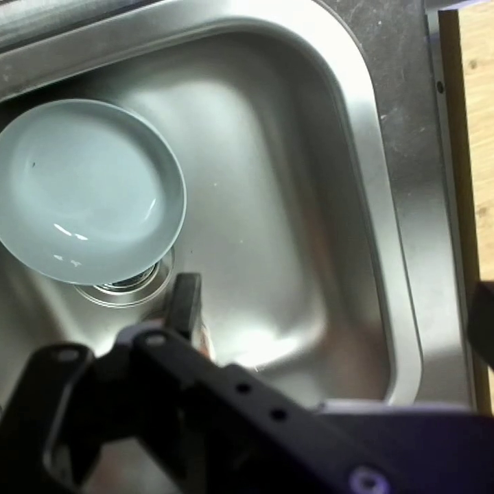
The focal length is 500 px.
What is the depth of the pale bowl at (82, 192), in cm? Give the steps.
Physical size ≈ 18.1 cm
Edge pixels: (83, 99), (83, 285)
Size in the image = 285 − 99 = 186 px
Depth = focal length × physical size / size in the image = 500 × 18.1 / 186 = 48.7 cm
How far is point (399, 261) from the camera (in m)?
0.45
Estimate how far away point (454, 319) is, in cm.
60.6
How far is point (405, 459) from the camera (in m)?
0.09
